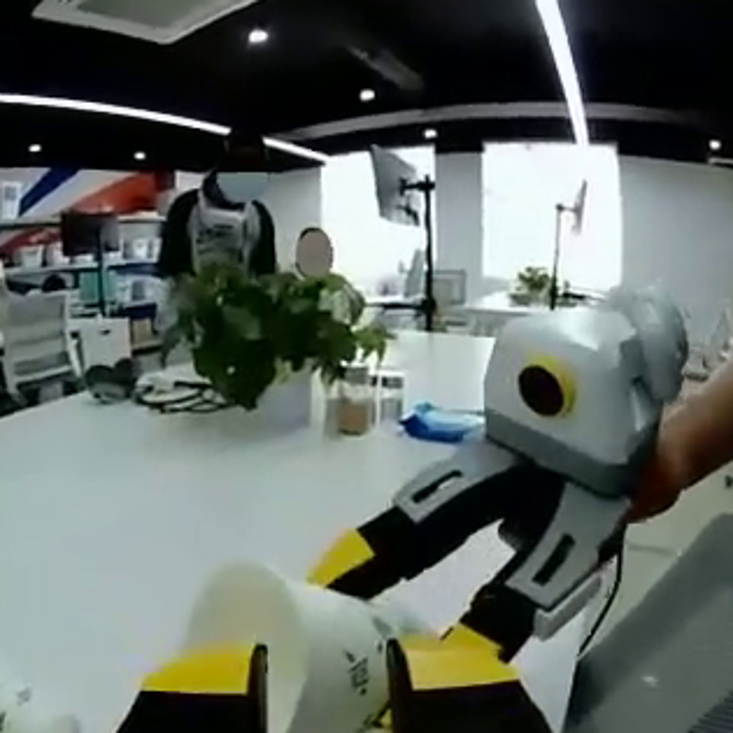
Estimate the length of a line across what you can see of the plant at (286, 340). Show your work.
True size ~ 38.2 cm
Endpoints: (171, 330), (382, 350)
Size in the image = sqrt((382 - 171)**2 + (350 - 330)**2) = 212 px
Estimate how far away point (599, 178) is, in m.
4.470
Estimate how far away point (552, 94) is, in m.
3.713
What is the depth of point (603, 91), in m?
3.357
